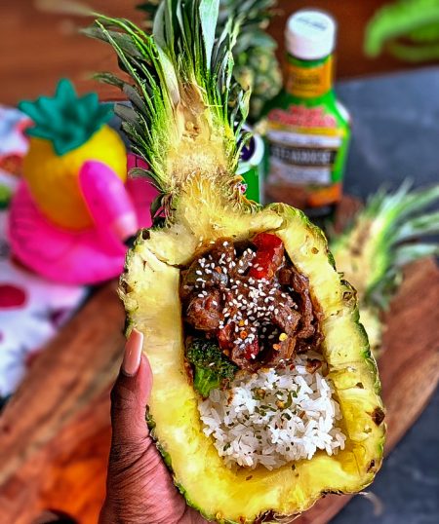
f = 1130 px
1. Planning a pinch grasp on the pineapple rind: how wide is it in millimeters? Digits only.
133
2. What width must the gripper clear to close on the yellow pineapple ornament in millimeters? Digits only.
81
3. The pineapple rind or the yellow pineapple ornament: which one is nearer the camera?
pineapple rind
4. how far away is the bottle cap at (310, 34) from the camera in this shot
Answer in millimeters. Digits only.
884
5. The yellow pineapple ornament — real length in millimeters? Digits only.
123
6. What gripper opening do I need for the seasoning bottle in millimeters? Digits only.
69
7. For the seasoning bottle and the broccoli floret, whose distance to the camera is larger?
seasoning bottle
